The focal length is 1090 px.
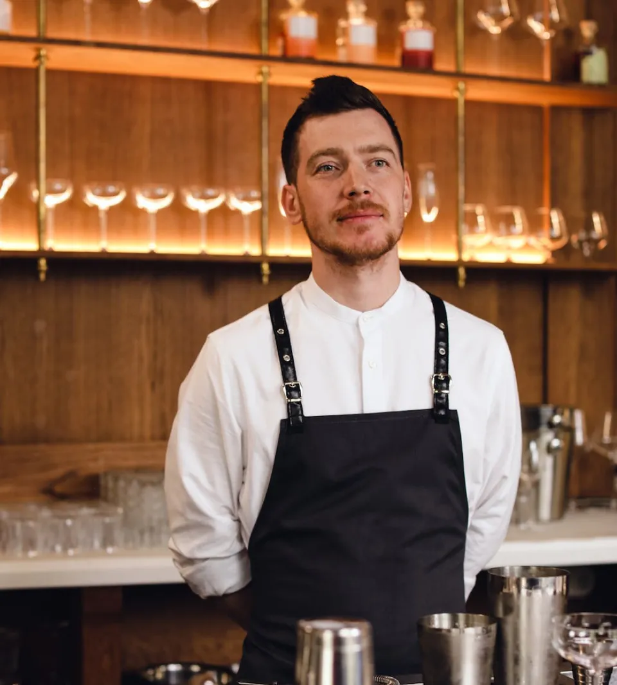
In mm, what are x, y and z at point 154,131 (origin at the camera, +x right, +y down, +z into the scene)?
(-447, -614, 3164)

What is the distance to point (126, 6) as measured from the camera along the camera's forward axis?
10.2 feet

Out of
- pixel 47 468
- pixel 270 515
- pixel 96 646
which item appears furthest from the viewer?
pixel 47 468

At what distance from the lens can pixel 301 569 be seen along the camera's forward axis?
166 centimetres

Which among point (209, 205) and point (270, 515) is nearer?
point (270, 515)

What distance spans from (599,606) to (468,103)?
1612mm

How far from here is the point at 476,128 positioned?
11.4ft

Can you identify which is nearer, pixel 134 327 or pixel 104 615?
pixel 104 615

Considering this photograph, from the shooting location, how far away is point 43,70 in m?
2.88

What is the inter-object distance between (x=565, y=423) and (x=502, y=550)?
1.81 feet

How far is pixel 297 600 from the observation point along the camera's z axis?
1657 mm

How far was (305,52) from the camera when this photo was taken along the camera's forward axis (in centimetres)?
308

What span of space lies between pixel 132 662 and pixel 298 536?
153 cm

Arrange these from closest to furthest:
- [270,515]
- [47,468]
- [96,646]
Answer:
[270,515], [96,646], [47,468]

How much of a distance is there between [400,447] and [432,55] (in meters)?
1.82

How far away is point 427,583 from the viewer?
164 cm

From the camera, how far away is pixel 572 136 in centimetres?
352

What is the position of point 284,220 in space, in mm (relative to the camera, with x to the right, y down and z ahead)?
(-72, -367, 3277)

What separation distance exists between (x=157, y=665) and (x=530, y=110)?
208cm

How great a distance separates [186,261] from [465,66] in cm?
114

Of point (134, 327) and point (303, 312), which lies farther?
point (134, 327)

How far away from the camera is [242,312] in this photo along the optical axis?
3.23 m

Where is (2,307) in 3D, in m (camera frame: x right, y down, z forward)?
(-0.85, -0.10, 3.03)
